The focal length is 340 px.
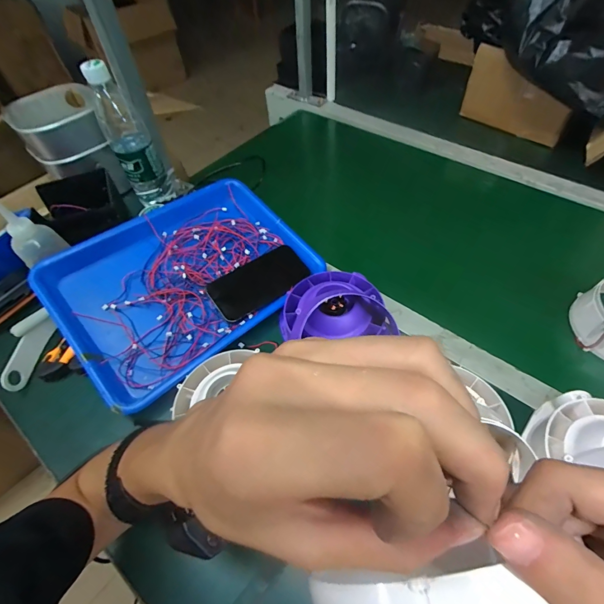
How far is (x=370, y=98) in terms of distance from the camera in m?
0.923

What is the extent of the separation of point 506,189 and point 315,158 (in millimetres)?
587

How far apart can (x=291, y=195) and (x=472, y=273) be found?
66.5cm

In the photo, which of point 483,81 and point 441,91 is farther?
point 441,91

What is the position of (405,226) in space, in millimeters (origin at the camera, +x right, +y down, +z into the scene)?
(359, -260, 1175)

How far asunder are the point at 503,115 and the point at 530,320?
651mm

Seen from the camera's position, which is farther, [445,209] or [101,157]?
[445,209]

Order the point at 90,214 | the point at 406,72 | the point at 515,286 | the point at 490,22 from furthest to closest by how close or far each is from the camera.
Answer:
the point at 515,286
the point at 406,72
the point at 490,22
the point at 90,214

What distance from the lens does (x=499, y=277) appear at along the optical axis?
112.1cm

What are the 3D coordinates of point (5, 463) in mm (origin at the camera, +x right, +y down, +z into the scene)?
(-798, 437, 951)

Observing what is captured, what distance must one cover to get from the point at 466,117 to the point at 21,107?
34.55 inches

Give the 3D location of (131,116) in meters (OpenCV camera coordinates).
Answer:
(-0.278, -0.304, 0.581)

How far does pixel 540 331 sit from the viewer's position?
1.067 m

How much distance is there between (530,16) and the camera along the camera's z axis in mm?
549

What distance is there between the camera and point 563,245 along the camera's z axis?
3.257 feet

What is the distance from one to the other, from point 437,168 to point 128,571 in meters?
1.161

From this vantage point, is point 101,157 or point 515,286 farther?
point 515,286

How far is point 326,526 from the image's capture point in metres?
0.111

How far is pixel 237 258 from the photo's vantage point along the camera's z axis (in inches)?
20.96

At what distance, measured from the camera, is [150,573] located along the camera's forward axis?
0.320 metres

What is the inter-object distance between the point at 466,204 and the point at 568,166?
0.398 meters

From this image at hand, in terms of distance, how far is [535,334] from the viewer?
1074 millimetres

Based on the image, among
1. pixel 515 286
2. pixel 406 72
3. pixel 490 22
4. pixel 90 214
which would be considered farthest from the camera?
pixel 515 286
